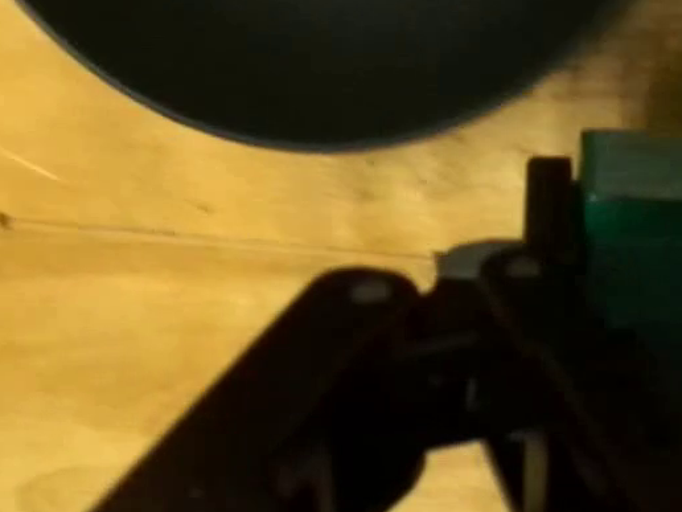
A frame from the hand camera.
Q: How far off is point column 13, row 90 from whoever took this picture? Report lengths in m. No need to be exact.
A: 0.32 m, roughly.
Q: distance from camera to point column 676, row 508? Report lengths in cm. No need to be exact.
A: 7 cm, roughly.
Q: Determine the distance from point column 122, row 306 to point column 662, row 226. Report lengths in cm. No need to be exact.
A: Looks like 24 cm.
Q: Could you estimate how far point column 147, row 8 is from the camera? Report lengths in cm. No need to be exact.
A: It's roughly 24 cm from the lens.
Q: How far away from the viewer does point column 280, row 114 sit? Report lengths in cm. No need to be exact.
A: The depth is 22 cm.
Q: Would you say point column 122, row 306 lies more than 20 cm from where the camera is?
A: Yes.
